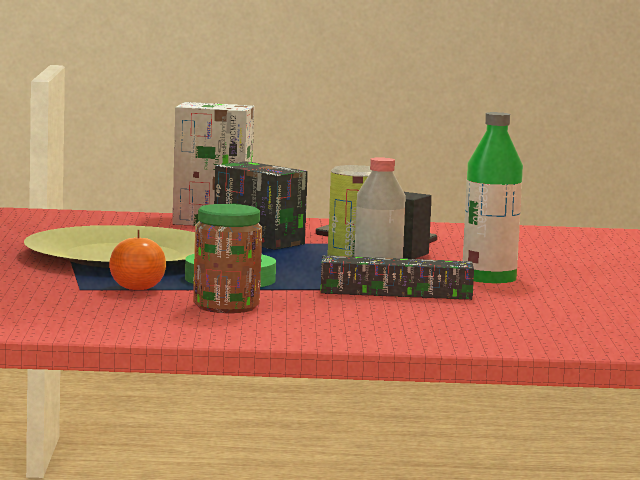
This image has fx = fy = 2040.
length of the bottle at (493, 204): 21cm
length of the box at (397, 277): 18cm
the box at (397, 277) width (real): 5cm
